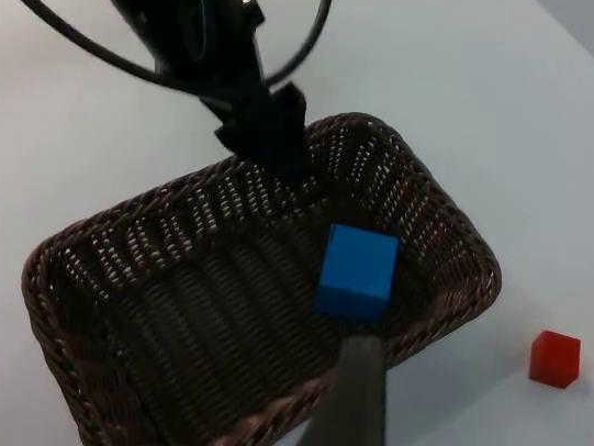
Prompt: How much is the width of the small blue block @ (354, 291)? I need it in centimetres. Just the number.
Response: 4.9

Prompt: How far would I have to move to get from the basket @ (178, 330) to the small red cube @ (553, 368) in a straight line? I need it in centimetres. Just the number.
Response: 27.4

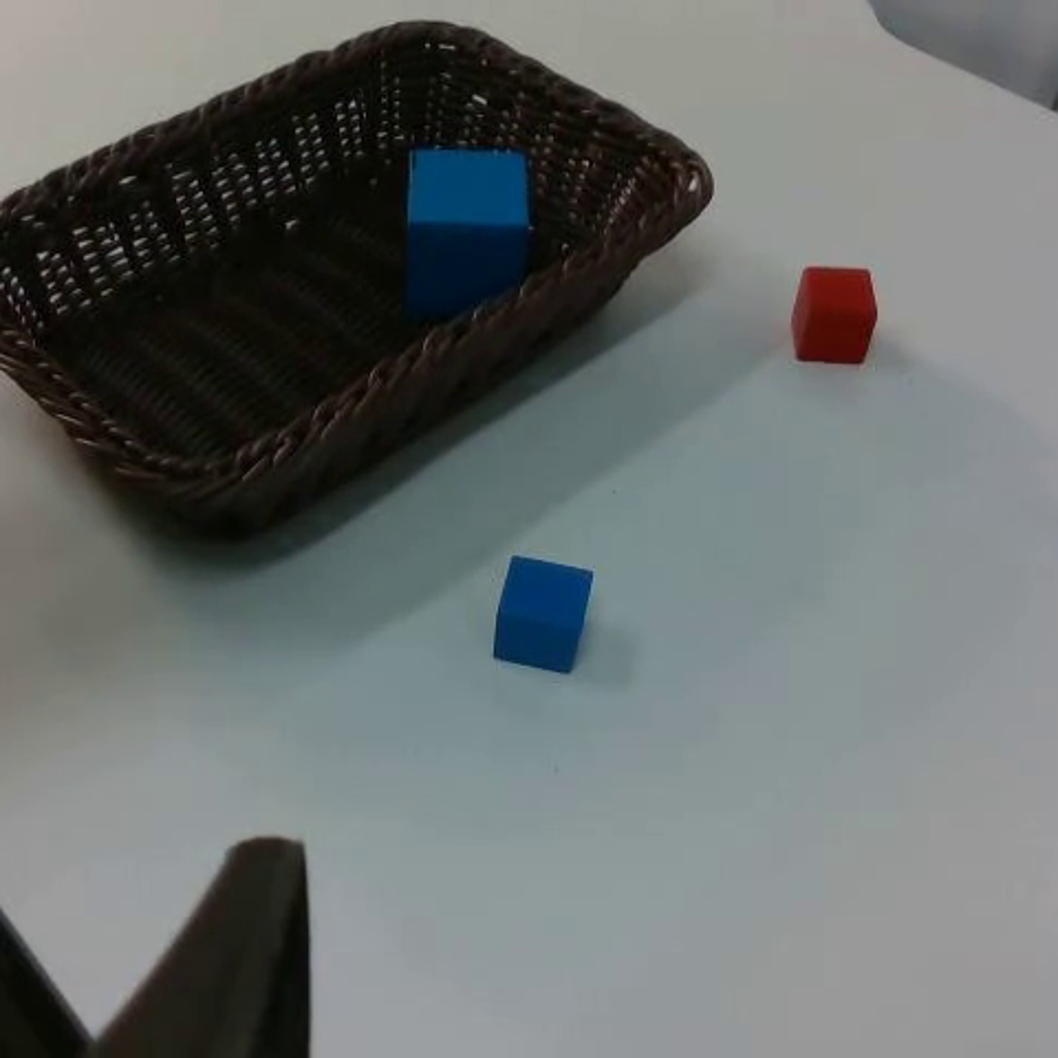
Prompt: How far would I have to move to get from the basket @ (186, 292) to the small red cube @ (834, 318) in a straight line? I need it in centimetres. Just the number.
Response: 28.2

